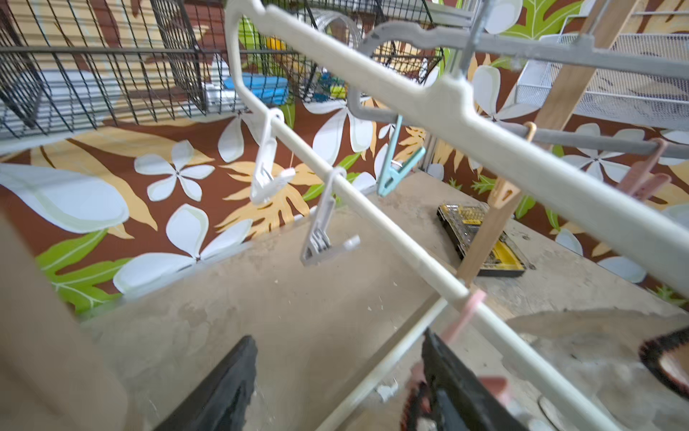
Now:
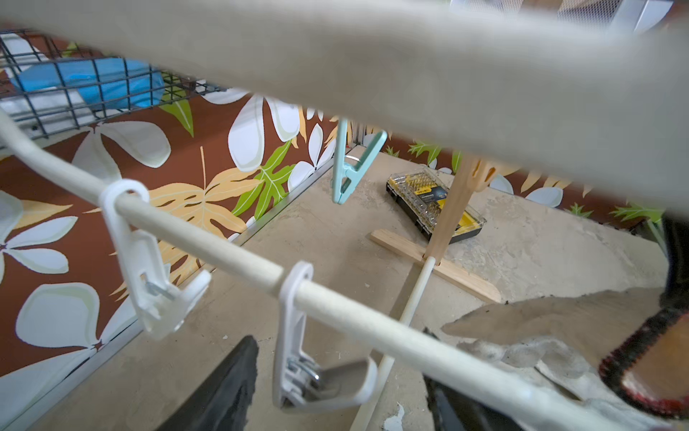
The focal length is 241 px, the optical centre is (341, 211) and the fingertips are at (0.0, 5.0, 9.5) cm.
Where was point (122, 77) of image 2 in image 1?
[273, 86]
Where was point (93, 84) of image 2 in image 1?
[260, 88]
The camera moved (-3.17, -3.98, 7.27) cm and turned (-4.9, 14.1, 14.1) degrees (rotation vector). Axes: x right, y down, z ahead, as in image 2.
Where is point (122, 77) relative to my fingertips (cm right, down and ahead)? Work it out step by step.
Match in image 1: (273, 86)
Lens distortion: small, but non-square pixels can throw off triangulation
Estimated depth ≈ 13.6 cm
Right of the camera ≈ -12.4 cm
Down from the camera ≈ -7.1 cm
From the fingertips = (right, down, depth) − fingertips = (-12.4, -7.1, 13.6) − (0.0, 5.0, 9.5) = (-12.4, -12.1, 4.1) cm
Would the fingertips close on that exact spot? no
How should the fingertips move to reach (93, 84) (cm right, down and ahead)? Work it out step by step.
Match in image 1: (260, 88)
Lens distortion: small, but non-square pixels can throw off triangulation
Estimated depth ≈ 12.3 cm
Right of the camera ≈ -12.7 cm
Down from the camera ≈ -6.1 cm
From the fingertips = (right, down, depth) − fingertips = (-12.7, -6.1, 12.3) − (0.0, 5.0, 9.5) = (-12.7, -11.1, 2.8) cm
Would the fingertips close on that exact spot? no
